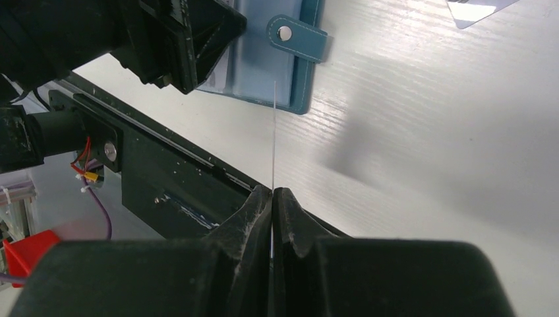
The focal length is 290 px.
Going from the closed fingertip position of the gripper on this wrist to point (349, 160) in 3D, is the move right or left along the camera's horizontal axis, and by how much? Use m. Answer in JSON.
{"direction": "right", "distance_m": 0.059}

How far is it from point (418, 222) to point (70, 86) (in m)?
0.515

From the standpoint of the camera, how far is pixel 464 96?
173 millimetres

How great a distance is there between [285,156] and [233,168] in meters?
0.068

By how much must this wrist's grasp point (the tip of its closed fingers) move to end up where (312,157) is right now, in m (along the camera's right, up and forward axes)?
(0.032, 0.018, 0.091)

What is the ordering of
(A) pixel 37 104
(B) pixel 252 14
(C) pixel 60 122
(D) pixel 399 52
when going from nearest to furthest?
(D) pixel 399 52 < (B) pixel 252 14 < (C) pixel 60 122 < (A) pixel 37 104

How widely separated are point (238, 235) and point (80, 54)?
132 millimetres

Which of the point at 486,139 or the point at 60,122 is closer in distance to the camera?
the point at 486,139

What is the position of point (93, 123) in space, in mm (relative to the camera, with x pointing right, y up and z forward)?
(-265, 49, 407)

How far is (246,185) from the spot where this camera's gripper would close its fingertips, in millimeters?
145

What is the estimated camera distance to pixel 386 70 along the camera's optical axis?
193 mm

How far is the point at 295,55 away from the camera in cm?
20.9

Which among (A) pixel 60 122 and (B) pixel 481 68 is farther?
(A) pixel 60 122

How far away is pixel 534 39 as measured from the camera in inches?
5.93

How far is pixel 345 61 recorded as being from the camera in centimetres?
20.7

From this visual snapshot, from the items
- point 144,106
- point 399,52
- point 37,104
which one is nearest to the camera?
point 399,52

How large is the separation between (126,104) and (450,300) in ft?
1.357

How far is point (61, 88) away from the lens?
17.95 inches

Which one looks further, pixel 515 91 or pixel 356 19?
pixel 356 19

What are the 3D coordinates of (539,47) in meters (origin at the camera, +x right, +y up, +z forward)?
(0.140, 0.059, 0.151)

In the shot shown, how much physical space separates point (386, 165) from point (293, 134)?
0.264 feet

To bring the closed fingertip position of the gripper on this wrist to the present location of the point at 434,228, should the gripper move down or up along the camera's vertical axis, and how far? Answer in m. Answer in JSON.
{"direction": "down", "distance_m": 0.032}

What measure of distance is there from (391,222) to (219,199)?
18.2cm

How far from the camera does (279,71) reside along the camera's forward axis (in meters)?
0.222

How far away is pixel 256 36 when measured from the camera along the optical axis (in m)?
0.226

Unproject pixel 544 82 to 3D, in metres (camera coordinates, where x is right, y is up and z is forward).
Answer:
(0.145, 0.040, 0.153)

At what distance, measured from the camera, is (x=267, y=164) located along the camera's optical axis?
0.881 feet
